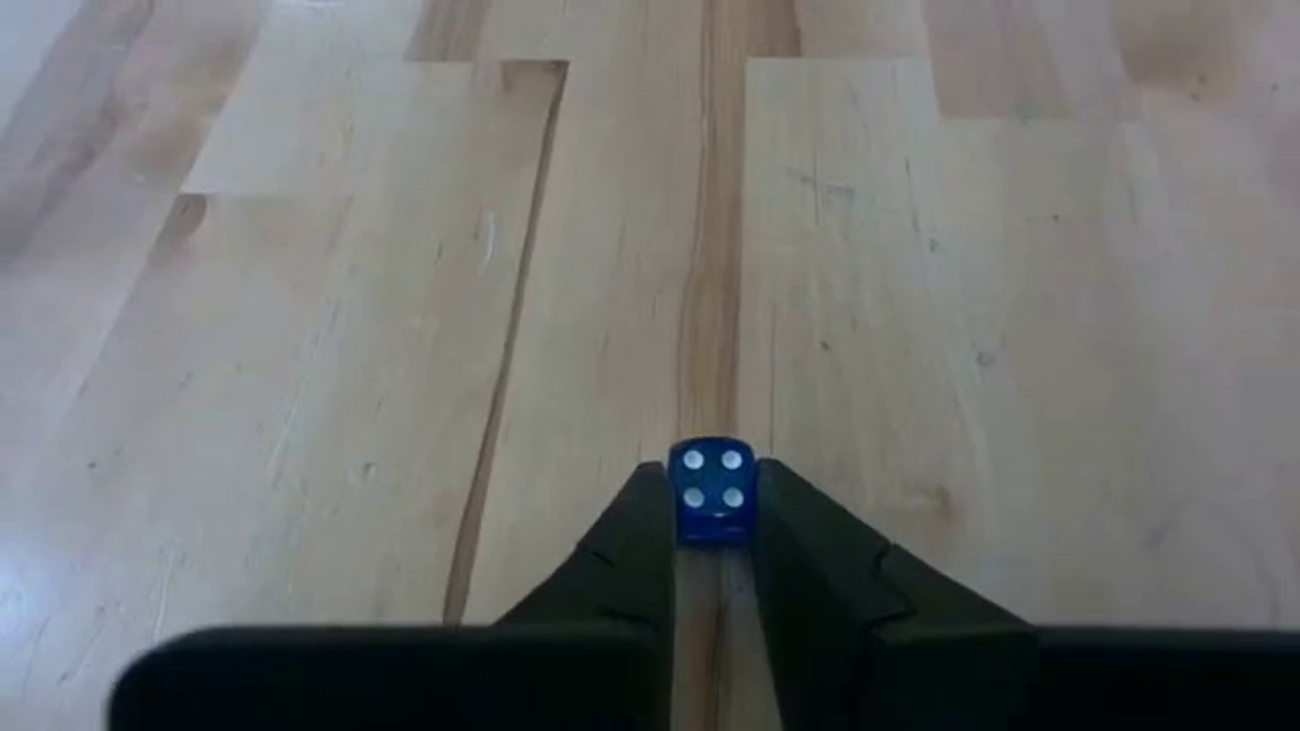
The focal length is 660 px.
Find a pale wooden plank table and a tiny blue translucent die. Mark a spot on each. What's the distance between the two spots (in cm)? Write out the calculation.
Pale wooden plank table: at (305, 305), depth ≈ 13.6 cm
Tiny blue translucent die: at (711, 492), depth ≈ 10.2 cm
Difference across the image ≈ 8.8 cm
Depth difference = 13.6 - 10.2 = 3.4 cm
Distance = √(difference across the image² + depth difference²) = √(8.8² + 3.4²) = 9.4 cm
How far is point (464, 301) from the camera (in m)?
0.13
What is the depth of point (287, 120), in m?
0.16
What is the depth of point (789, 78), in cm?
15.6
